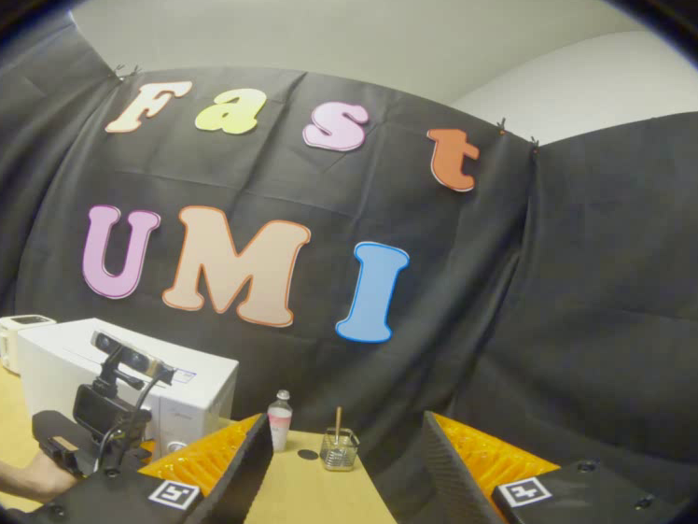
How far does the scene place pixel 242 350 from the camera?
0.83 metres

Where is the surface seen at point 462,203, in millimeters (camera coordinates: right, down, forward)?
(422, -258, 1049)

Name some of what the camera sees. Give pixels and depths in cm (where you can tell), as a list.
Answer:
- forearm (1, 473)
- microwave oven (178, 389): 43.4 cm
- small bottle (280, 421): 68.5 cm
- glass jar (339, 449)
- table (318, 519)

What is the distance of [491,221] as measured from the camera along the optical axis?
1017 mm

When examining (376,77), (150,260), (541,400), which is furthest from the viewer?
(376,77)

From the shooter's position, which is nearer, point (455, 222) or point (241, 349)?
point (241, 349)

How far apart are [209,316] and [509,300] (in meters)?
1.02

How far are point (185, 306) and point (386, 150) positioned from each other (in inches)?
35.91

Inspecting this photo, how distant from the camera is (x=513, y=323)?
90.2 cm

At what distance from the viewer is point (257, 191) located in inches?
36.42

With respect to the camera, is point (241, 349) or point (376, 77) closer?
point (241, 349)

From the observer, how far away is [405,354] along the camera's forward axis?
93.2cm

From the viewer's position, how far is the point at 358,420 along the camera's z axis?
2.903 feet

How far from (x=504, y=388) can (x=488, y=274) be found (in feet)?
1.52

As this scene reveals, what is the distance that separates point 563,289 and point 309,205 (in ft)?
2.85

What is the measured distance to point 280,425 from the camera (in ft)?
2.25

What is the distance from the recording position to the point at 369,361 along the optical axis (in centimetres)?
92.9

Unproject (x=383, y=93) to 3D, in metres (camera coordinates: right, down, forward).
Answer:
(0.141, -0.812, 1.073)
